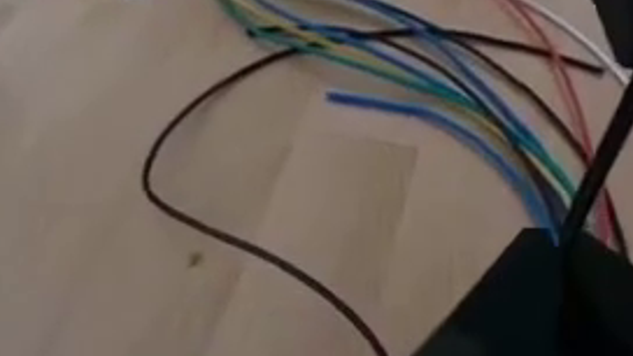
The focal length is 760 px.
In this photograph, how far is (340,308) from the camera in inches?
9.03

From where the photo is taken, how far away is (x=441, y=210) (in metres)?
0.247

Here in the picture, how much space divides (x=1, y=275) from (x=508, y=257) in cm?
19.7

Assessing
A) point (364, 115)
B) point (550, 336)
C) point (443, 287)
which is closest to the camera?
point (550, 336)

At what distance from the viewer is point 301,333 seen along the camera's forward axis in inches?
8.93

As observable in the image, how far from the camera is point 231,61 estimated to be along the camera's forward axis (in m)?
0.300

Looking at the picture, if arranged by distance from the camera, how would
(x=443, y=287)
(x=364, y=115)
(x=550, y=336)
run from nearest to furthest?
(x=550, y=336)
(x=443, y=287)
(x=364, y=115)

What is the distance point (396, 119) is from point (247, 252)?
0.071 metres

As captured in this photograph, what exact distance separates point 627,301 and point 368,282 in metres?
0.159

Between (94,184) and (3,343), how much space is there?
5.7cm

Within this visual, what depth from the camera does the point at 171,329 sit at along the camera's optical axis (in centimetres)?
23.3

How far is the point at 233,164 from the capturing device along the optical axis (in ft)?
0.883

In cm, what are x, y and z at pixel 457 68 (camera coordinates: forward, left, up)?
(28.5, -5.4, 4.2)

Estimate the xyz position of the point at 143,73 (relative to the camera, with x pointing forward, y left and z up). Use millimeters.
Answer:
(301, 62, 40)

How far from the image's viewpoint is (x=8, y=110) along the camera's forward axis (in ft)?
0.968

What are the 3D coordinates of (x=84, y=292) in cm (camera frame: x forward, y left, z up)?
(24.5, 6.6, -3.3)

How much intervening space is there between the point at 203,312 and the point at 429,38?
0.447ft

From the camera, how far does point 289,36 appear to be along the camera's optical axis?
30.5 centimetres

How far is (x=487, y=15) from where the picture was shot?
0.994ft

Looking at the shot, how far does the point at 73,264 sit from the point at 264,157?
0.217 ft

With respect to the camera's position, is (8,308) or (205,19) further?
(205,19)

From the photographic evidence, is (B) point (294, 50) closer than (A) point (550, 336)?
No

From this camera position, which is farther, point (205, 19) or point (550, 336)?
point (205, 19)
